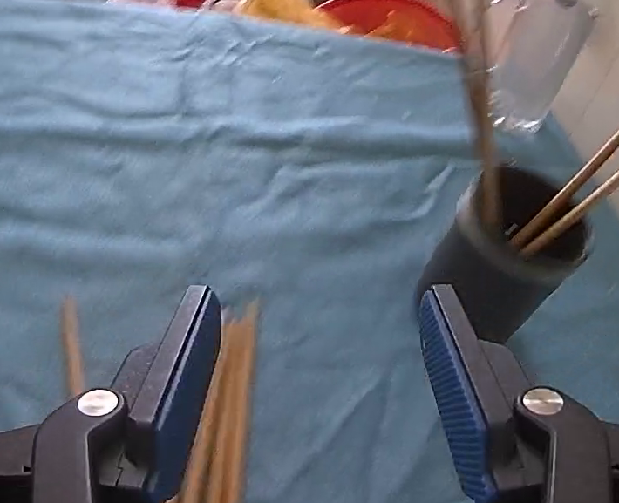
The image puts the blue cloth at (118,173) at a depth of 36cm.
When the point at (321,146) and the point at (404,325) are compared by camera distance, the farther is the point at (321,146).
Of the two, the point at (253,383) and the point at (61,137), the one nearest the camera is the point at (253,383).
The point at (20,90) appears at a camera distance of 39cm.
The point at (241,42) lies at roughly 51cm from the camera.
